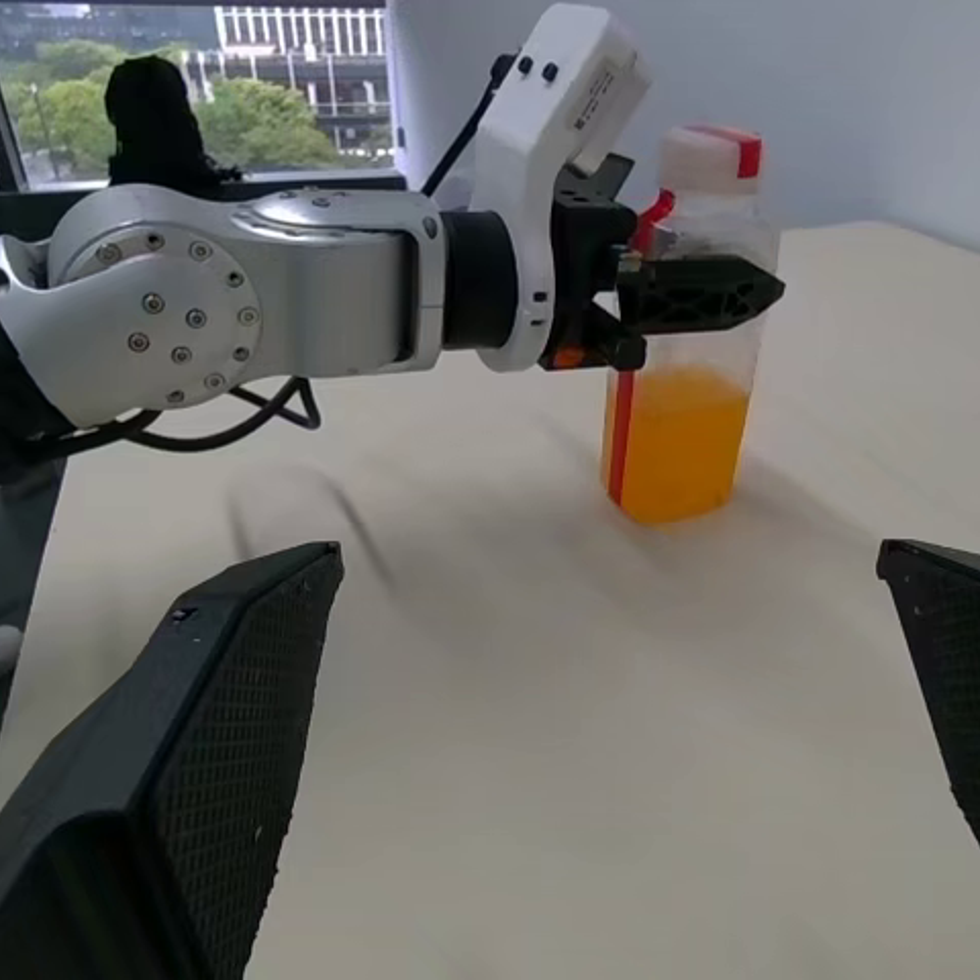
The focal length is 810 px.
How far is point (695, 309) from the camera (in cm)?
30.4
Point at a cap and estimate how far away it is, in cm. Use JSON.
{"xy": [701, 158], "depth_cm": 28.7}
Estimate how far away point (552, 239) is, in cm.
28.6
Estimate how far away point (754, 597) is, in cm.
31.5
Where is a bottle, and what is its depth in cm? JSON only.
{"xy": [674, 413], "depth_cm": 34.2}
